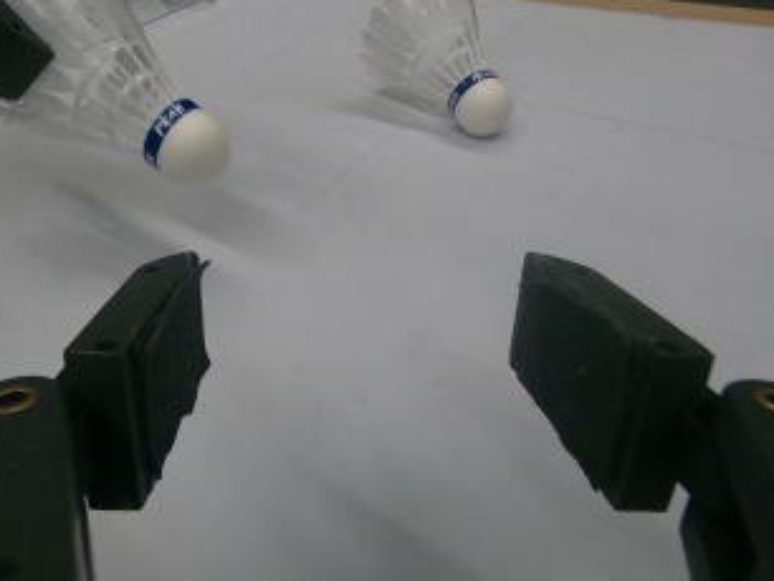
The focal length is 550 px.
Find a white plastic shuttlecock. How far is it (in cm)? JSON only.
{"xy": [421, 36], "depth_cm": 25.6}
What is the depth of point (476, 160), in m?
0.243
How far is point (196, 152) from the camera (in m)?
0.179
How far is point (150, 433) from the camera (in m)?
0.075
